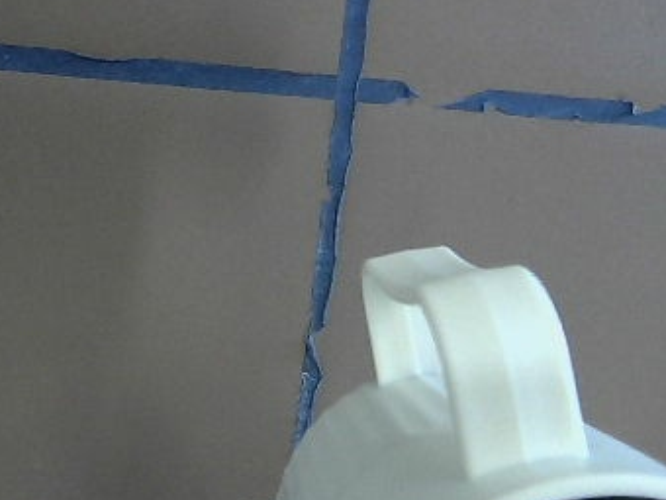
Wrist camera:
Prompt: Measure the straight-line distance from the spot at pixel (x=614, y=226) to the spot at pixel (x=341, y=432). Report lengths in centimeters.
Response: ~24 cm

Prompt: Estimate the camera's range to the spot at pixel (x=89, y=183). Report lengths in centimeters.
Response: The camera is 35 cm from the spot at pixel (x=89, y=183).

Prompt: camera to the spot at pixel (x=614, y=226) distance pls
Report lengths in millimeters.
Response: Approximately 412 mm.

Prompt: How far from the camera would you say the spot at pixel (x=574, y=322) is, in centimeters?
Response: Maybe 42 cm.

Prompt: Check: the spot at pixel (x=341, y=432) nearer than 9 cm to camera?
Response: No

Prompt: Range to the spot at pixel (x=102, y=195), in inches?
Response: Depth: 14 in.

